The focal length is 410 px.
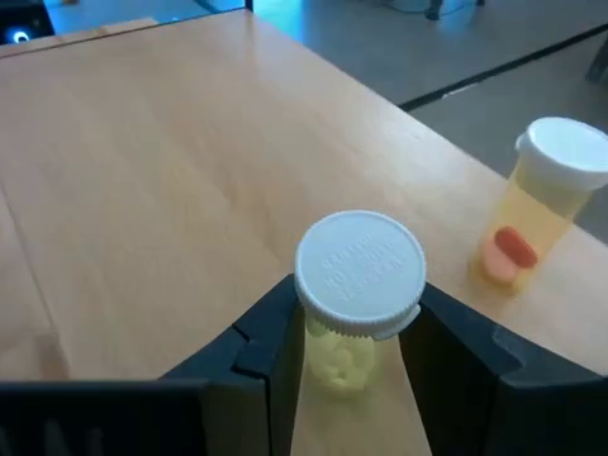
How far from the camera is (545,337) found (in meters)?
0.136

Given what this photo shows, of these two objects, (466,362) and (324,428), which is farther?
(324,428)

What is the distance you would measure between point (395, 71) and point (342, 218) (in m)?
2.408

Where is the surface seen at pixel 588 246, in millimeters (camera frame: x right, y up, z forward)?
(118, -8, 164)

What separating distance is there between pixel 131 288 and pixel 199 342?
3.5 centimetres

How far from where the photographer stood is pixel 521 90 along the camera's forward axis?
2178 millimetres

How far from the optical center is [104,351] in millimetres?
132

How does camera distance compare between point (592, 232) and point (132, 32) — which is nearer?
point (132, 32)

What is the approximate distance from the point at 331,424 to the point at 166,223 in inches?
3.96

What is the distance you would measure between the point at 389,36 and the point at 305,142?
2704 millimetres

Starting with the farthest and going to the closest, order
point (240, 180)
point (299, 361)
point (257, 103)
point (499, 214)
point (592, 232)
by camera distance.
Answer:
point (592, 232)
point (257, 103)
point (240, 180)
point (499, 214)
point (299, 361)

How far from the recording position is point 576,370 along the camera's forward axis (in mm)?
59

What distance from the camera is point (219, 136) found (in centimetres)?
20.9

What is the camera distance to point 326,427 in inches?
4.60

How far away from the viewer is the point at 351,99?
23.7 cm

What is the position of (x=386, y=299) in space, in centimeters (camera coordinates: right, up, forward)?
(1.5, -1.3, 7.2)

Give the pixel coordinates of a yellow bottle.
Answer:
[354, 298]

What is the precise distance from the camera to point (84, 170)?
0.189 meters
